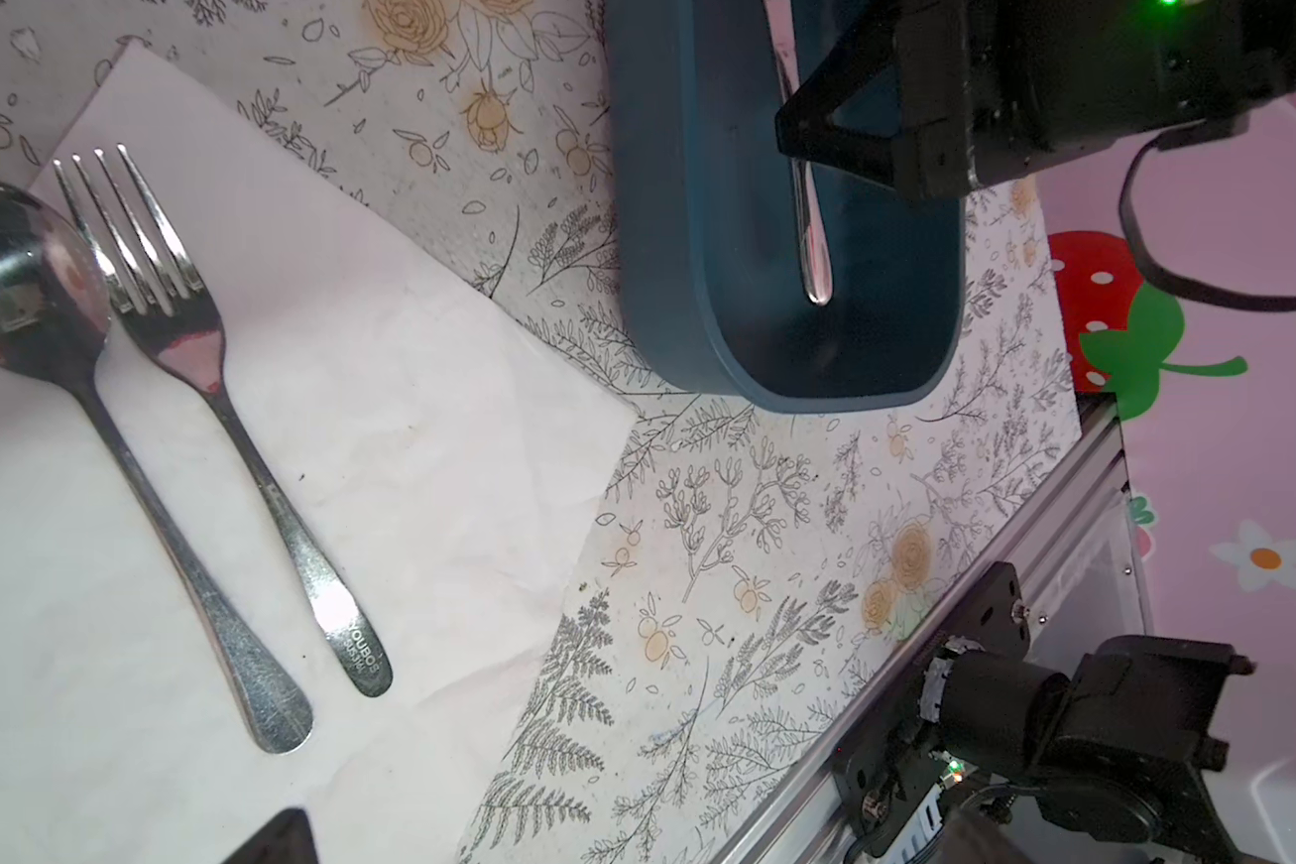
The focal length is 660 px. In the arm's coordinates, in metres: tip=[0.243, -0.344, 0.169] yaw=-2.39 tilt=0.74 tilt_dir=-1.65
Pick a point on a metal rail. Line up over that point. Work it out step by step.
Metal rail: pixel (789, 829)
Spot straight below the gripper: (360, 631)
Error right in the picture ~ 0.215 m
Error up in the picture ~ -0.127 m
Picture right, in the arm's axes = (cos(yaw), sin(yaw)) = (cos(-2.39), sin(-2.39)) = (-0.731, -0.683)
Picture up, in the arm's axes = (-sin(yaw), cos(yaw)) = (0.683, -0.731)
Move = error right * picture right + error up * picture up = 0.215 * (-0.731, -0.683) + (-0.127) * (0.683, -0.731) = (-0.244, -0.054) m
New position = tip + move = (0.243, -0.344) + (-0.244, -0.054) = (-0.001, -0.398) m
Distance to move = sqrt((-0.244)**2 + (-0.054)**2) = 0.250 m
Lined up before the move (within 0.02 m)? 0.250 >= 0.02, so no
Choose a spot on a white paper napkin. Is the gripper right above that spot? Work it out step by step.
White paper napkin: pixel (378, 416)
Spot straight below the gripper: (360, 631)
Error right in the picture ~ 0.005 m
Error up in the picture ~ 0.068 m
Picture right, in the arm's axes = (cos(yaw), sin(yaw)) = (cos(-2.39), sin(-2.39)) = (-0.731, -0.683)
Picture up, in the arm's axes = (-sin(yaw), cos(yaw)) = (0.683, -0.731)
Move = error right * picture right + error up * picture up = 0.005 * (-0.731, -0.683) + 0.068 * (0.683, -0.731) = (0.043, -0.053) m
New position = tip + move = (0.243, -0.344) + (0.043, -0.053) = (0.286, -0.397) m
Distance to move = sqrt(0.043**2 + (-0.053)**2) = 0.068 m
Lined up (within 0.02 m)? 0.068 >= 0.02, so no
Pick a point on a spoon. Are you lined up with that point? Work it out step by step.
Spoon: pixel (16, 294)
Spot straight below the gripper: (360, 631)
Error right in the picture ~ -0.084 m
Error up in the picture ~ 0.092 m
Picture right, in the arm's axes = (cos(yaw), sin(yaw)) = (cos(-2.39), sin(-2.39)) = (-0.731, -0.683)
Picture up, in the arm's axes = (-sin(yaw), cos(yaw)) = (0.683, -0.731)
Move = error right * picture right + error up * picture up = -0.084 * (-0.731, -0.683) + 0.092 * (0.683, -0.731) = (0.124, -0.010) m
New position = tip + move = (0.243, -0.344) + (0.124, -0.010) = (0.367, -0.354) m
Distance to move = sqrt(0.124**2 + (-0.010)**2) = 0.124 m
Lined up (within 0.02 m)? 0.124 >= 0.02, so no
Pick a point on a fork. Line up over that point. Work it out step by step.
Fork: pixel (191, 333)
Spot straight below the gripper: (360, 631)
Error right in the picture ~ -0.048 m
Error up in the picture ~ 0.088 m
Picture right, in the arm's axes = (cos(yaw), sin(yaw)) = (cos(-2.39), sin(-2.39)) = (-0.731, -0.683)
Picture up, in the arm's axes = (-sin(yaw), cos(yaw)) = (0.683, -0.731)
Move = error right * picture right + error up * picture up = -0.048 * (-0.731, -0.683) + 0.088 * (0.683, -0.731) = (0.095, -0.032) m
New position = tip + move = (0.243, -0.344) + (0.095, -0.032) = (0.338, -0.376) m
Distance to move = sqrt(0.095**2 + (-0.032)**2) = 0.100 m
Lined up before the move (within 0.02 m)? 0.100 >= 0.02, so no
